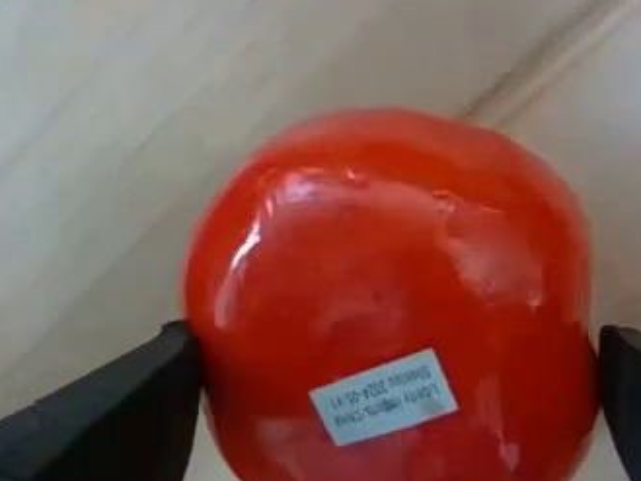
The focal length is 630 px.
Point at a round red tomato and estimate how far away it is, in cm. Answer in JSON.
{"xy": [396, 275], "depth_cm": 9.0}
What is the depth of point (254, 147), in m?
0.16
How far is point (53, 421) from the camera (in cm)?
7.0
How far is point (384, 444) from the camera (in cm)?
9.2
